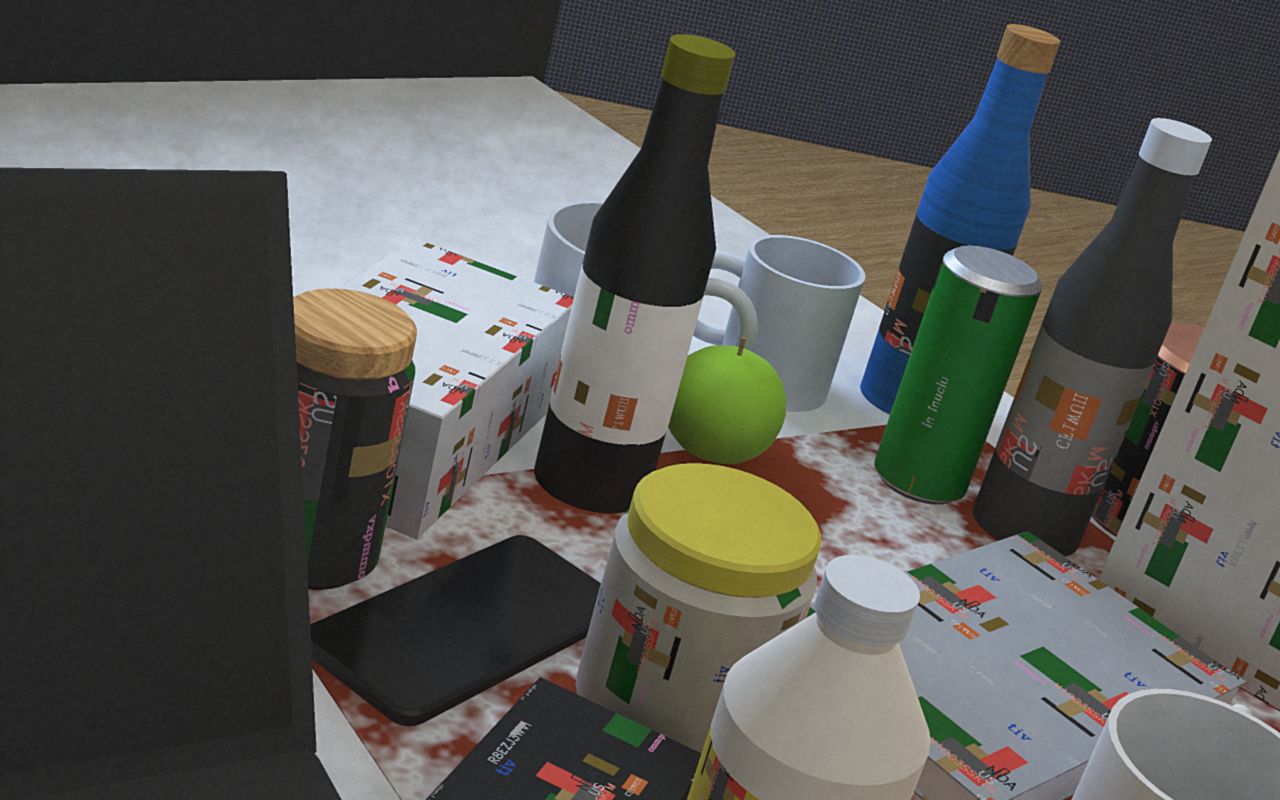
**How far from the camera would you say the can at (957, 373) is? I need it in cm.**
91.7

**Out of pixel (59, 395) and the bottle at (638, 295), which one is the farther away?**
bottle at (638, 295)

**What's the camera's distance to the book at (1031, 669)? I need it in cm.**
79.9

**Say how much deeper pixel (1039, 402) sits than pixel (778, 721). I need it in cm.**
36.3

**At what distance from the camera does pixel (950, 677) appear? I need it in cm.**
77.8

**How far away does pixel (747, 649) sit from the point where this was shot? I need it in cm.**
68.1

